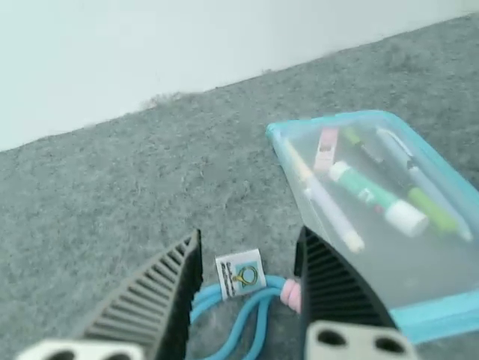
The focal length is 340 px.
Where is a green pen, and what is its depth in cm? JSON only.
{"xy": [444, 223], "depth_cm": 22.1}
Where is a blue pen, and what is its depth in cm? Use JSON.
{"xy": [398, 149], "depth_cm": 27.1}
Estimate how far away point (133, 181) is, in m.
0.30
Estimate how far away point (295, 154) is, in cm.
28.7
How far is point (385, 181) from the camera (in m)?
0.25
